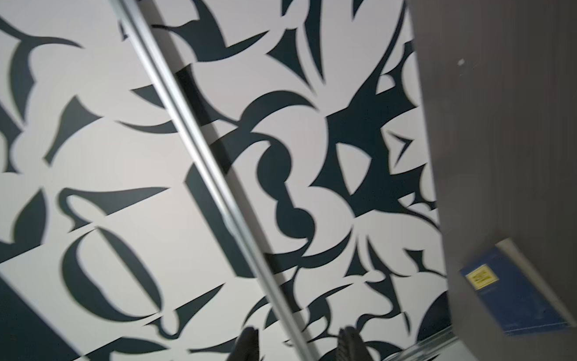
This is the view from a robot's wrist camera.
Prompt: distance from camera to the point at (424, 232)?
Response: The point at (424, 232) lies at roughly 704 millimeters from the camera.

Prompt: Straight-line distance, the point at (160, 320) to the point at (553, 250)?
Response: Going straight from the point at (160, 320) to the point at (553, 250) covers 697 millimeters.

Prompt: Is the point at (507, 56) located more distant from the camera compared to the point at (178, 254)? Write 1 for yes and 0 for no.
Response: 0

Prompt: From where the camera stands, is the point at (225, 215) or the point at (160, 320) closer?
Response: Between the point at (160, 320) and the point at (225, 215), the nearer to the camera turns out to be the point at (225, 215).

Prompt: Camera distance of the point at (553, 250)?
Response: The camera is separated from the point at (553, 250) by 380 millimeters.

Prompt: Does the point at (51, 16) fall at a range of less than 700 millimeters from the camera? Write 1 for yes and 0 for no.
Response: 1

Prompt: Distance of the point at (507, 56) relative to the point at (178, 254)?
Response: The straight-line distance between the point at (178, 254) and the point at (507, 56) is 603 millimeters.

